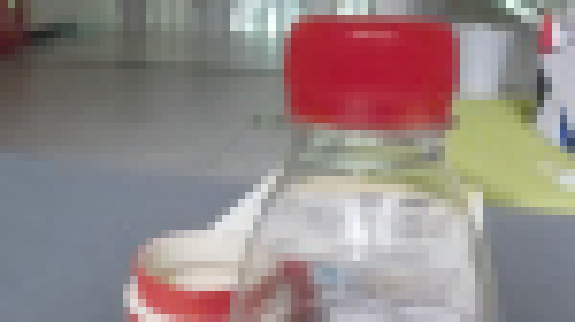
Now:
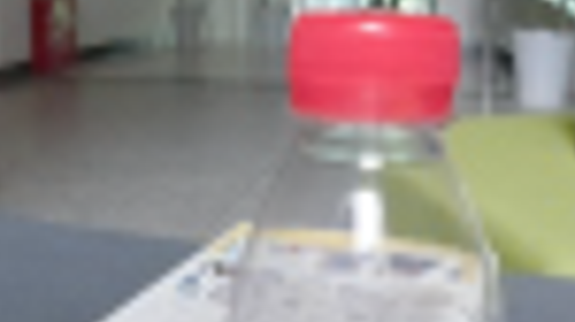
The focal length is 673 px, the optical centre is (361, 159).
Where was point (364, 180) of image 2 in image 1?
moved
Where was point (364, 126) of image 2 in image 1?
moved
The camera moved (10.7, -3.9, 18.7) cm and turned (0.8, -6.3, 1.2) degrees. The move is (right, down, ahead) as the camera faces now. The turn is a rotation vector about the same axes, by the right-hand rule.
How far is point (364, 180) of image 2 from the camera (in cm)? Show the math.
In image 1: it moved, so can't triangulate
Depth ≈ 11.8 cm
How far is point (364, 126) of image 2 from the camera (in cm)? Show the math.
In image 1: it moved, so can't triangulate
Depth ≈ 11.9 cm
